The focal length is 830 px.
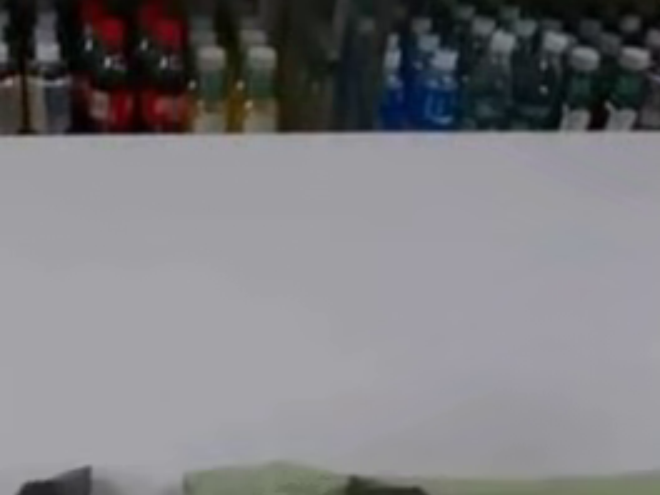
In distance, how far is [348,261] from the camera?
0.347 m

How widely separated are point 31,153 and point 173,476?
0.658ft

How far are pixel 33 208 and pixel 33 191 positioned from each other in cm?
1.4

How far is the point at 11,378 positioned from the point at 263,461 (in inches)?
3.45

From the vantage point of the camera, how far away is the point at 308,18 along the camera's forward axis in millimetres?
1109

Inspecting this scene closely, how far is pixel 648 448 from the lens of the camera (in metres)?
0.287

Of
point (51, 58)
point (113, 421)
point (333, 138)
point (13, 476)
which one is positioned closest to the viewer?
point (13, 476)

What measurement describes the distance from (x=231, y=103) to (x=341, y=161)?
78.5 centimetres

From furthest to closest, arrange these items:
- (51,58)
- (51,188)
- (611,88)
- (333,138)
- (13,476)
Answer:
1. (611,88)
2. (51,58)
3. (333,138)
4. (51,188)
5. (13,476)

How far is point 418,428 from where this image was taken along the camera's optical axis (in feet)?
0.902

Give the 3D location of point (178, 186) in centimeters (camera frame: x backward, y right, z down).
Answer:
(-37.4, -7.0, -2.8)

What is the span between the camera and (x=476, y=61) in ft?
4.137

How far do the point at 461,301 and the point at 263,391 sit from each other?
98 millimetres

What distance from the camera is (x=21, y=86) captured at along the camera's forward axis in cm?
105.3

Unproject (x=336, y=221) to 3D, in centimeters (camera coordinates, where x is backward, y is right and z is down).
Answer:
(-37.1, 0.1, -1.1)

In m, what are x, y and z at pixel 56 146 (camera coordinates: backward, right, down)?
(-0.385, -0.132, -0.049)

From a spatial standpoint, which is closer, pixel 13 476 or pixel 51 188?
pixel 13 476

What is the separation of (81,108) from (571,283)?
2.946 feet

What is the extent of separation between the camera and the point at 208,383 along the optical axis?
0.274m

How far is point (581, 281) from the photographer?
362 millimetres

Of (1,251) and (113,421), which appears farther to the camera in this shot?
(1,251)

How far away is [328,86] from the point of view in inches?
42.80
